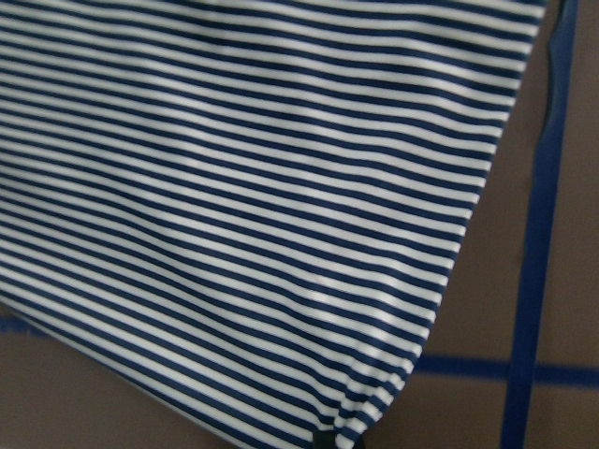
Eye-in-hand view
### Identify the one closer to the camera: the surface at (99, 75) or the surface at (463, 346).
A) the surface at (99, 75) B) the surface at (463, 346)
B

